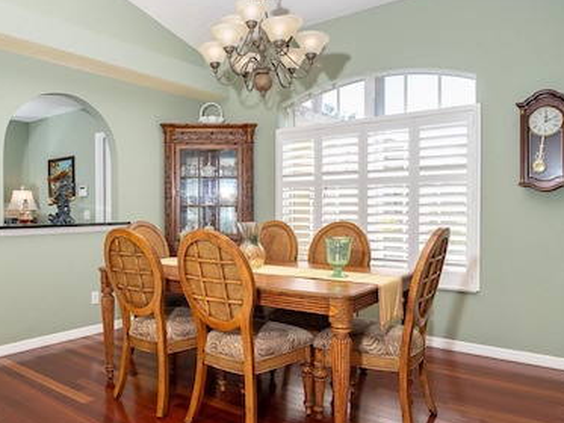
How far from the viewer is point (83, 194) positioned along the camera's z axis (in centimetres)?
693

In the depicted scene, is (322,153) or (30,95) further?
(322,153)

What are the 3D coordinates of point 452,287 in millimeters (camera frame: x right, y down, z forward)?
(1353, 614, 4096)

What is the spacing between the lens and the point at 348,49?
15.2 feet

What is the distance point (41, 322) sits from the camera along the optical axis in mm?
4036

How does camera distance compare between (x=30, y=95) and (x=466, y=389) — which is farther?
(x=30, y=95)

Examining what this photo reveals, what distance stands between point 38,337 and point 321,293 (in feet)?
9.51

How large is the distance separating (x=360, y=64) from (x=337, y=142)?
0.73 meters

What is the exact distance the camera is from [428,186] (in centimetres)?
418

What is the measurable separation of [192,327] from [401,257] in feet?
6.89

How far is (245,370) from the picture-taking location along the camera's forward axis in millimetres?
2386

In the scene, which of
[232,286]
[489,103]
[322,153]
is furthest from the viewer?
[322,153]

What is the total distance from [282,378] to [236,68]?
2.12m

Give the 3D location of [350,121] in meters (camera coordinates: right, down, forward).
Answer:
(0.61, -0.82, 4.62)

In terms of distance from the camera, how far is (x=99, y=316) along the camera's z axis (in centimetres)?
454

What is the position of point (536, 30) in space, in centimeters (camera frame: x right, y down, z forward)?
(181, -130, 377)

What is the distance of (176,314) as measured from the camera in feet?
9.84

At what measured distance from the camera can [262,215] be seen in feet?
17.0

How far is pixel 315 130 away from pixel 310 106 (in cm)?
37

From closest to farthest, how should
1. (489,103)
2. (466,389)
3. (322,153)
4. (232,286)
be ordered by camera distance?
(232,286) < (466,389) < (489,103) < (322,153)

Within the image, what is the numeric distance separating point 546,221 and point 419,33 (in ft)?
5.91

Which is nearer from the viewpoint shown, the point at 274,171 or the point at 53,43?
the point at 53,43

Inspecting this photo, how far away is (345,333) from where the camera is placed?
7.50ft
